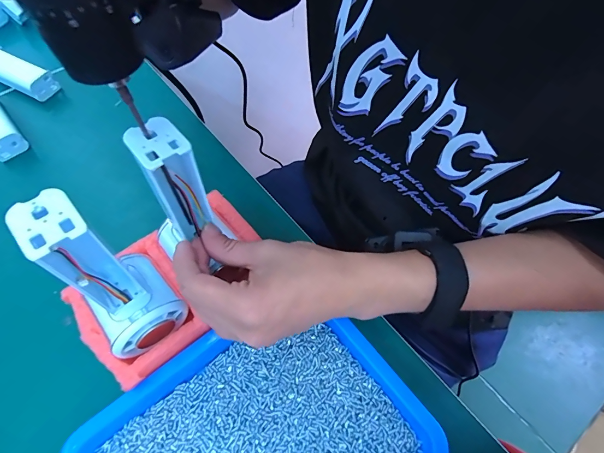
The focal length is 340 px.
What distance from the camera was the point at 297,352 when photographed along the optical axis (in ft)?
0.875

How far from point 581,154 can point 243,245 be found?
21.1 centimetres

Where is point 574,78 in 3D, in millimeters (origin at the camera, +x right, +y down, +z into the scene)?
(142, -77, 181)

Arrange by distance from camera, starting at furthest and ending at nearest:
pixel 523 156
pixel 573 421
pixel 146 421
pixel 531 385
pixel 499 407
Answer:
pixel 499 407, pixel 531 385, pixel 573 421, pixel 146 421, pixel 523 156

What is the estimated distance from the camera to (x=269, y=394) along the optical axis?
0.259 m

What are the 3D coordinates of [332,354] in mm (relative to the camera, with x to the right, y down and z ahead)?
(24, 101, 266)

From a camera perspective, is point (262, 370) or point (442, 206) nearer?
point (262, 370)

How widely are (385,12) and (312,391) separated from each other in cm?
27.0

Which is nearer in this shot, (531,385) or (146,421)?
(146,421)

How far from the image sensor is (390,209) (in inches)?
13.18

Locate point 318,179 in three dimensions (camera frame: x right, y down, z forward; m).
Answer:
(0.022, -0.064, 0.460)

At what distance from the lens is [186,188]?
23.2 cm

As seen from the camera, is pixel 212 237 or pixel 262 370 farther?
pixel 262 370

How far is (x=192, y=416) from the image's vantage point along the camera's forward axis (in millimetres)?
252

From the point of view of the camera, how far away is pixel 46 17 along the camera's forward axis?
110 mm

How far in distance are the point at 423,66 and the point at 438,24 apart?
1.16 inches

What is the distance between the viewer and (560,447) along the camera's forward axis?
829 millimetres

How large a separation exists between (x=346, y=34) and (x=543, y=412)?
1.100m

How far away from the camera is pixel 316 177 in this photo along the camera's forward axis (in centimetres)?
46.2

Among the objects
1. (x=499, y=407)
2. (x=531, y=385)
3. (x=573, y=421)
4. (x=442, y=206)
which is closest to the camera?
(x=442, y=206)

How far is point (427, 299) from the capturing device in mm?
239

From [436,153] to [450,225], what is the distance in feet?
0.220
